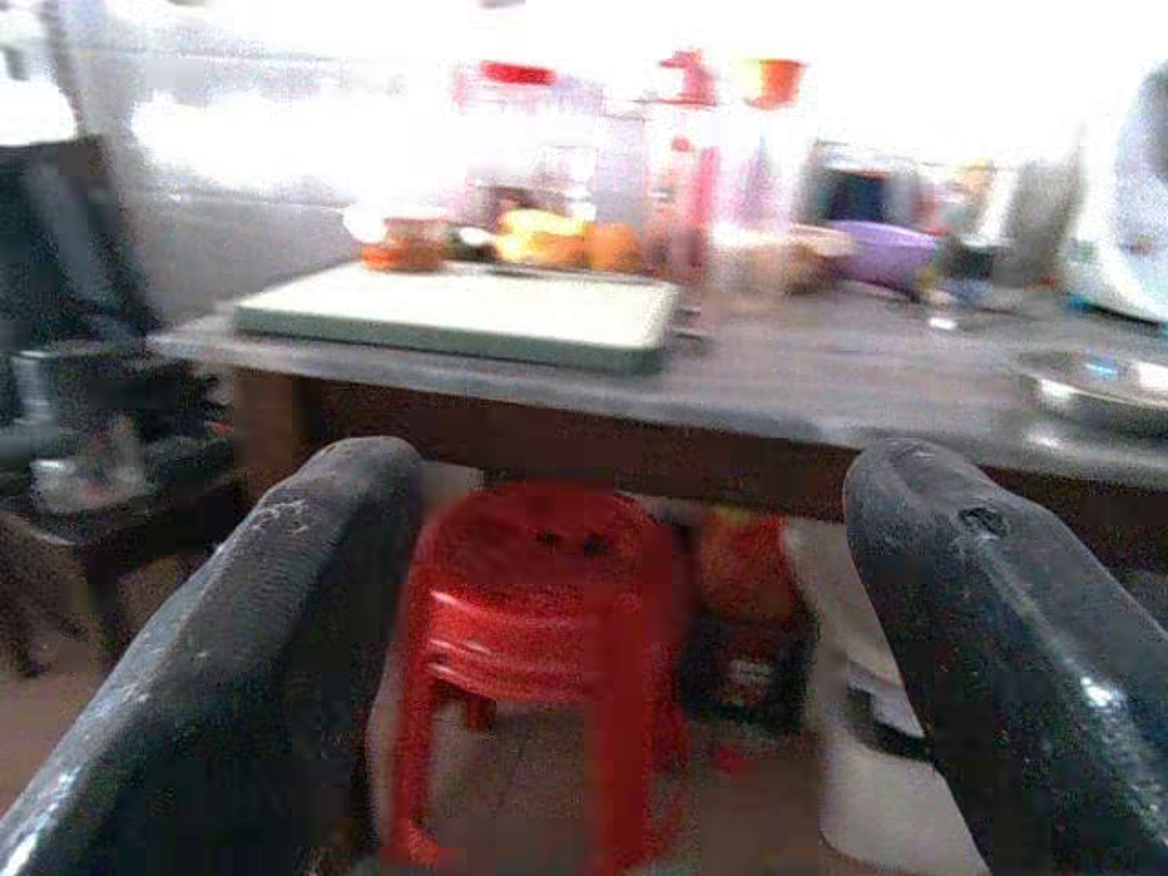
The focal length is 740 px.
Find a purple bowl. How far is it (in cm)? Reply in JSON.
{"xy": [889, 256], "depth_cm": 86.2}
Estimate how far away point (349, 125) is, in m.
1.037
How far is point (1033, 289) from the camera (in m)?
0.879
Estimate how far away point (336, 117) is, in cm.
103.7
